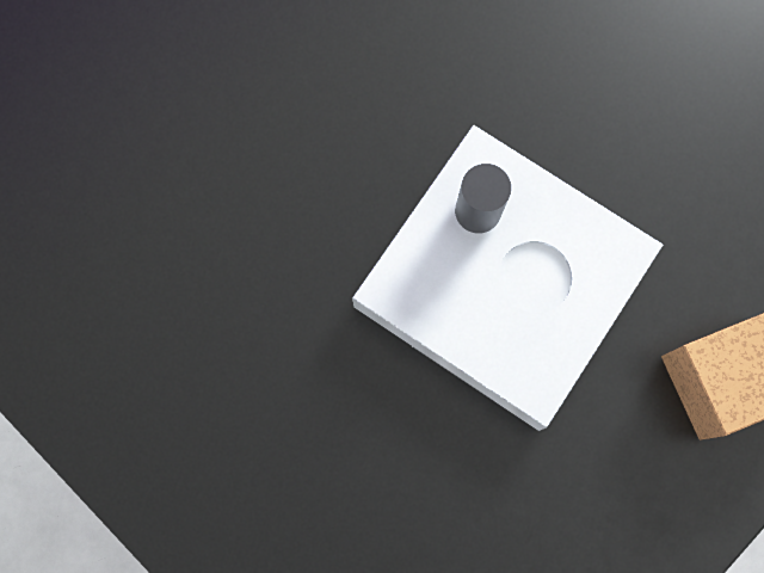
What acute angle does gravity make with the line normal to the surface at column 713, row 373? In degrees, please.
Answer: Approx. 0°
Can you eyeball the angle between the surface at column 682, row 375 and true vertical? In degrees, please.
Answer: Approx. 0°
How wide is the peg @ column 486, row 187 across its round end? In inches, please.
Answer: Approx. 1.1 inches
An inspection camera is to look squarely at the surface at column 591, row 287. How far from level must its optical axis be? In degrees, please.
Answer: Approx. 90°
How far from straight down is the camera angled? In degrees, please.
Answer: Approx. 12°
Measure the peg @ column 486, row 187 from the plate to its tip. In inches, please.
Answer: Approx. 1.7 inches
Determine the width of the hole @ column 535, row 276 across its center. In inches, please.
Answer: Approx. 1.7 inches
